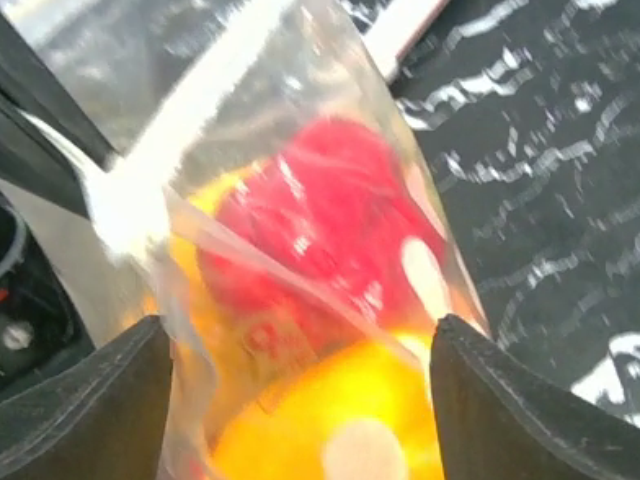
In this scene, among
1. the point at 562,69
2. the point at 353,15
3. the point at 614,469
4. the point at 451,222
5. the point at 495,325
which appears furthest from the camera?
the point at 353,15

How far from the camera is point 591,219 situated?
375 millimetres

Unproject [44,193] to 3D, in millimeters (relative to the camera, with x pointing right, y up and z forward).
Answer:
(-57, 10, 146)

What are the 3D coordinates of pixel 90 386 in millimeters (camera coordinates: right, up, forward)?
(-33, -21, 102)

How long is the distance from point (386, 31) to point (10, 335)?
309 mm

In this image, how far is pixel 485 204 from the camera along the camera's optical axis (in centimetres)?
39.8

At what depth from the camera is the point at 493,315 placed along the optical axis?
0.366 m

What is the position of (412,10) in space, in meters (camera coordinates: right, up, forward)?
(0.058, 0.146, 0.450)

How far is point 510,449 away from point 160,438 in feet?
0.234

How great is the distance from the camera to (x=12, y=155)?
13.9 cm

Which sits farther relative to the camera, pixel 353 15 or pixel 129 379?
pixel 353 15

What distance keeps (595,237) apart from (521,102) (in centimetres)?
10.0

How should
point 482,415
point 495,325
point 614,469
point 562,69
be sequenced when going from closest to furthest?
point 614,469 < point 482,415 < point 495,325 < point 562,69

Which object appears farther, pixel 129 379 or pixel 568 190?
pixel 568 190

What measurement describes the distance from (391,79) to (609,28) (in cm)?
13.5

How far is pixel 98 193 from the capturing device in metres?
0.142

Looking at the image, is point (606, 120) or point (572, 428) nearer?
point (572, 428)

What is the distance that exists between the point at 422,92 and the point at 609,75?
110 mm

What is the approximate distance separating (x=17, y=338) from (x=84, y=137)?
0.351 m

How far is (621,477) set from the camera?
66 millimetres

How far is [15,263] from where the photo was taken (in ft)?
1.524

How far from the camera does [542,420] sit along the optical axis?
89mm

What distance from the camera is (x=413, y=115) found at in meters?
0.443
